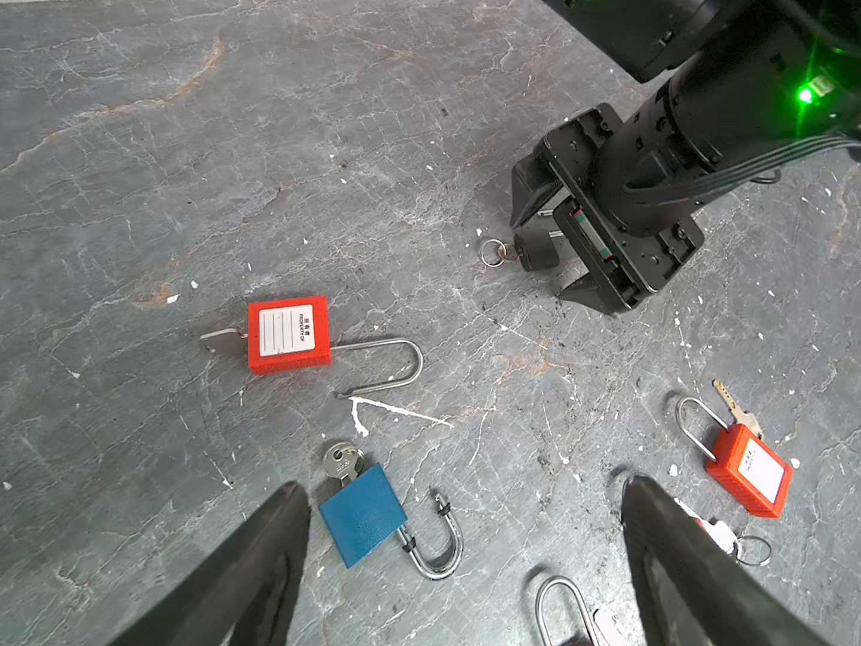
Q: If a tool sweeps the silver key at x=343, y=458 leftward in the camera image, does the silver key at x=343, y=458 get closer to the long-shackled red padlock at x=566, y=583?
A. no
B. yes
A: A.
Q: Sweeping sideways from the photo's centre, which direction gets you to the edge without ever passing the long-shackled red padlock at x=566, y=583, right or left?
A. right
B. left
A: B.
